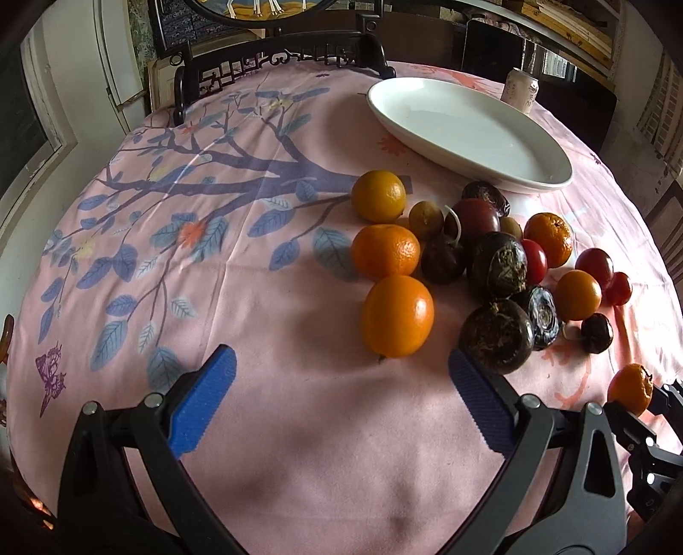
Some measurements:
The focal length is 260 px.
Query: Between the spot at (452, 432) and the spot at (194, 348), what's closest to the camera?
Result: I'd say the spot at (452, 432).
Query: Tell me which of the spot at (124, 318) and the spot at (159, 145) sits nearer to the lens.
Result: That's the spot at (124, 318).
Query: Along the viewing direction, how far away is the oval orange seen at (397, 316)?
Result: Depth: 4.4 inches.
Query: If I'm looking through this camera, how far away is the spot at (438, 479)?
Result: It's about 3.6 inches away.
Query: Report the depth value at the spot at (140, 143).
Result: The camera is 11.1 inches from the spot at (140, 143).
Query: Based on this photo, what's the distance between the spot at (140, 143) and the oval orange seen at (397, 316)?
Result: The distance is about 17.1 inches.
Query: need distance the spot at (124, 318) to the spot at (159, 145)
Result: Straight line: 10.7 inches.
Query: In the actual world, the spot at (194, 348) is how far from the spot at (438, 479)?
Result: Looks like 5.8 inches.
